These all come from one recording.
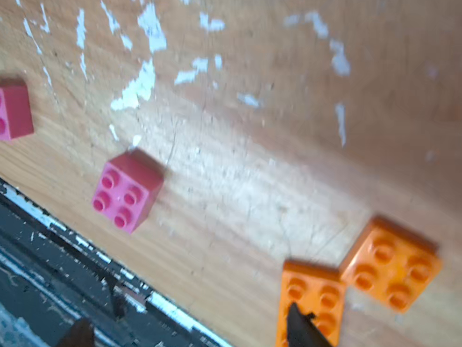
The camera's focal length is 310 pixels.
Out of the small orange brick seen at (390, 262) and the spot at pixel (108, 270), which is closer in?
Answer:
small orange brick seen at (390, 262)
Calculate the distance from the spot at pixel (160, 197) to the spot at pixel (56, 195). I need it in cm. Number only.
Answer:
8.5
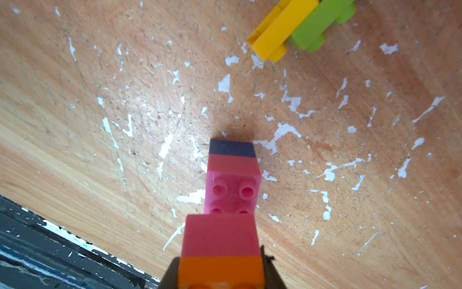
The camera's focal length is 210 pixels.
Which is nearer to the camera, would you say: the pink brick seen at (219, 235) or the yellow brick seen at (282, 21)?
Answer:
pink brick
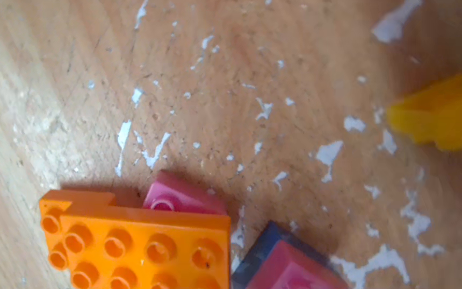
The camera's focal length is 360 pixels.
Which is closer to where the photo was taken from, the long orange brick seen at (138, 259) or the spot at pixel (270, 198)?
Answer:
long orange brick seen at (138, 259)
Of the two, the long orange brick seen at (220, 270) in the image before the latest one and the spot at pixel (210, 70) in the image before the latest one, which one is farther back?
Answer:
spot at pixel (210, 70) in the image before the latest one
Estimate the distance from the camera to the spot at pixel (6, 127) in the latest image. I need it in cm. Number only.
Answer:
14.5
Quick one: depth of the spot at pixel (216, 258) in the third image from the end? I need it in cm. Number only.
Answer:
19.6
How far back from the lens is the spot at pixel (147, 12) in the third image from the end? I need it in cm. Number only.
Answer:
16.3
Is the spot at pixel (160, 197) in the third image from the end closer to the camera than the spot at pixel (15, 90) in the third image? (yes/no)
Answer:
No
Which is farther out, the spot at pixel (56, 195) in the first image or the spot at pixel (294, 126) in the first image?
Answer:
spot at pixel (56, 195) in the first image
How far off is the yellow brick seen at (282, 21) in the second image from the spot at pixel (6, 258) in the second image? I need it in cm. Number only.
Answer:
31.0
